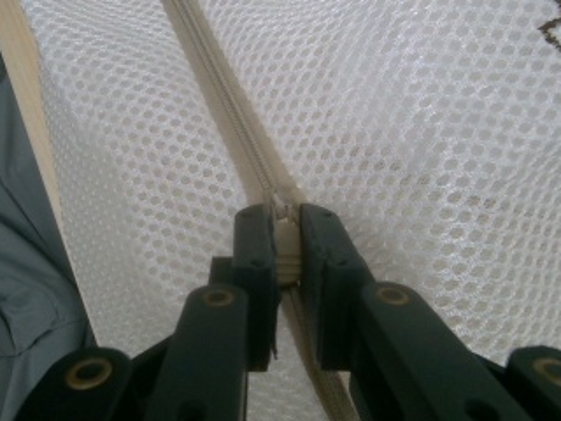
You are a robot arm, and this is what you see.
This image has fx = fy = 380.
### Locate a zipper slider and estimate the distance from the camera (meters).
(284, 239), 0.093 m

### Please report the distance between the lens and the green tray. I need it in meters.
I can't find the green tray in this picture.

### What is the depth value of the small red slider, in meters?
I'd need a view that shows the small red slider, and this one doesn't.

